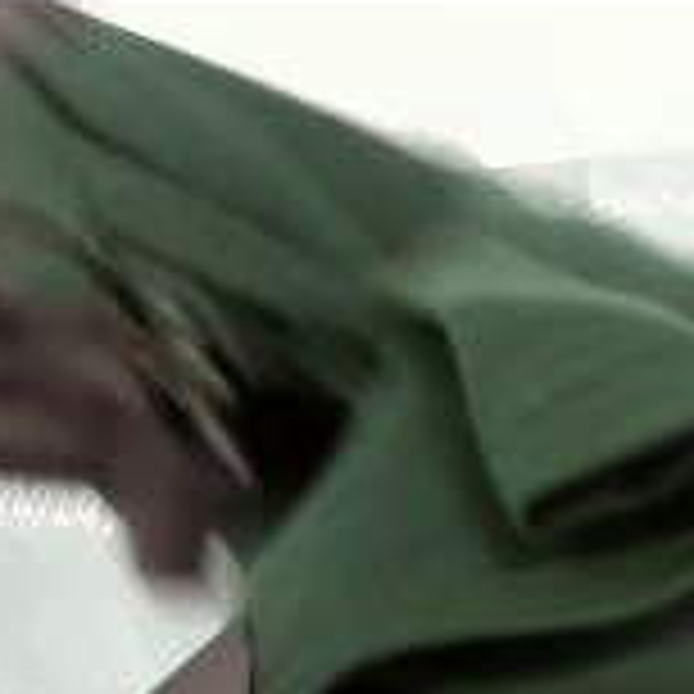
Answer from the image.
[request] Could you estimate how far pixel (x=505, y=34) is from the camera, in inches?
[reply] approx. 16.0 in
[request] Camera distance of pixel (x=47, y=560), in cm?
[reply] approx. 49.4 cm
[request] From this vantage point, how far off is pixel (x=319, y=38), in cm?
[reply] approx. 44.6 cm
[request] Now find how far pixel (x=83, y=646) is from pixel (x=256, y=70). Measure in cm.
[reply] approx. 27.6 cm
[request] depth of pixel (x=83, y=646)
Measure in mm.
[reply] approx. 478 mm
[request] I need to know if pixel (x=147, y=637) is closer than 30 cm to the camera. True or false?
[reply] false
